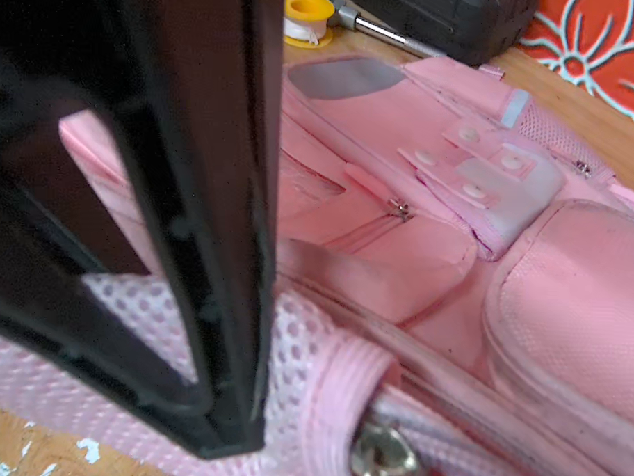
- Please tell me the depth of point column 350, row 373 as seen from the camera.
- 2.9 inches
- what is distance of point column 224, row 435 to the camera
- 3.3 inches
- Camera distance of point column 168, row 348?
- 3.3 inches
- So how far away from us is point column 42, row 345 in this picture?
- 3.1 inches
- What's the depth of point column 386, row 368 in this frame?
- 2.9 inches
